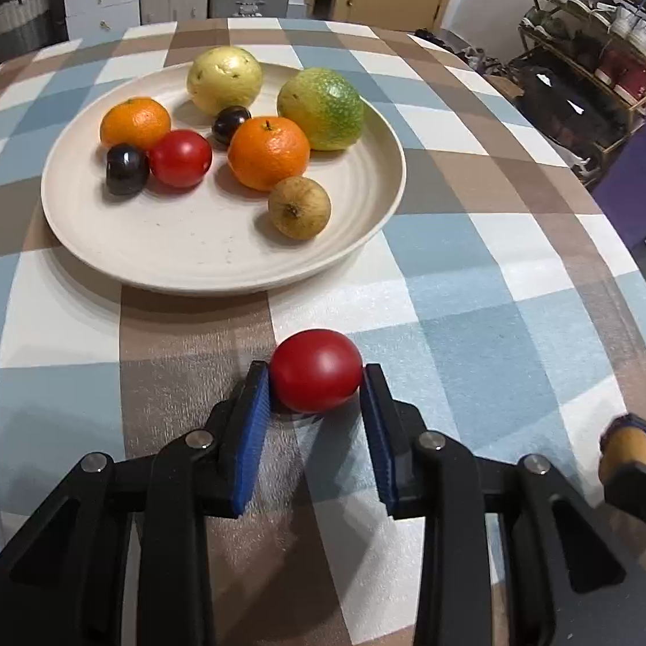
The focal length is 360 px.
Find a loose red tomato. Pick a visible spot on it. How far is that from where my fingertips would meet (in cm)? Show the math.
Where the fingertips would meet: at (314, 373), depth ≈ 13.1 cm
Loose red tomato: at (317, 370), depth ≈ 11.1 cm
Forward = object depth - fingertip depth = 11.1 - 13.1 = -2.0 cm
Right of the fingertips ≈ 0.1 cm
Down from the fingertips ≈ -0.6 cm
Distance = √(forward² + right² + down²) = √((-2.0)² + 0.1² + (-0.6)²) = 2.1 cm
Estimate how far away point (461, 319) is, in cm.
16.3
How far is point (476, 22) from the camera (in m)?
1.646
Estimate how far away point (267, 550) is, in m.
0.097
